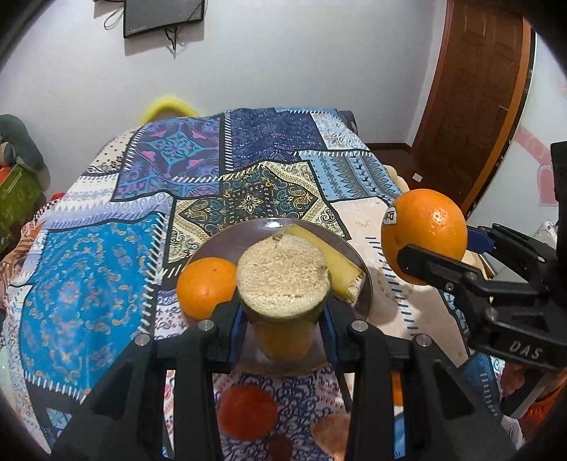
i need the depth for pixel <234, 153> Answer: 39.5 centimeters.
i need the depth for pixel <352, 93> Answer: 127.6 centimeters.
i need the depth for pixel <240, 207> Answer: 30.7 centimeters.
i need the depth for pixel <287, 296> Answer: 8.0 centimeters.
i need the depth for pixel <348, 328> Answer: 7.5 centimeters.
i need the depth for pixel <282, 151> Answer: 38.8 centimeters.
